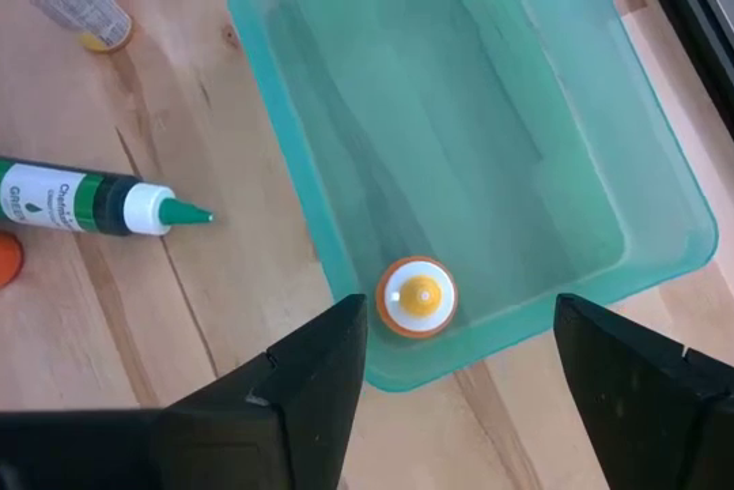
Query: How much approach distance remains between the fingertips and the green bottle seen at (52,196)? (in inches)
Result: Estimated 4.8in.
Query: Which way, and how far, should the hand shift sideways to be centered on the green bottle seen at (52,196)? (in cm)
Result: It comes to 20.4cm left.
